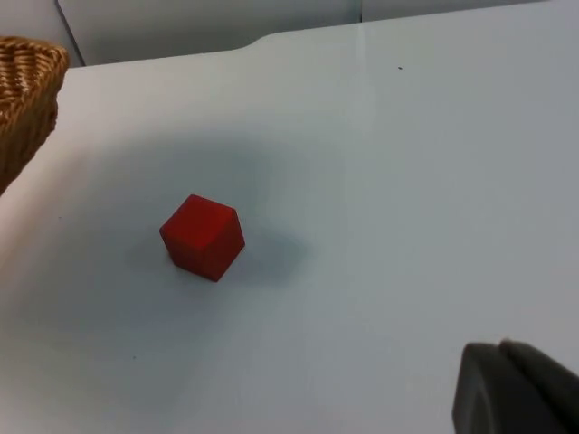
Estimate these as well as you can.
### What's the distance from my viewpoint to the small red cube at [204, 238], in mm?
about 467 mm

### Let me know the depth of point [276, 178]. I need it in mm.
about 576 mm

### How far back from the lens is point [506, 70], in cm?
about 65.0 cm

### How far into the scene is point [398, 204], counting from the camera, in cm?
about 53.4 cm

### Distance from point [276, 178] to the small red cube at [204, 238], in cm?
about 13.8 cm

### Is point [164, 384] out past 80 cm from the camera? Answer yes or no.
no

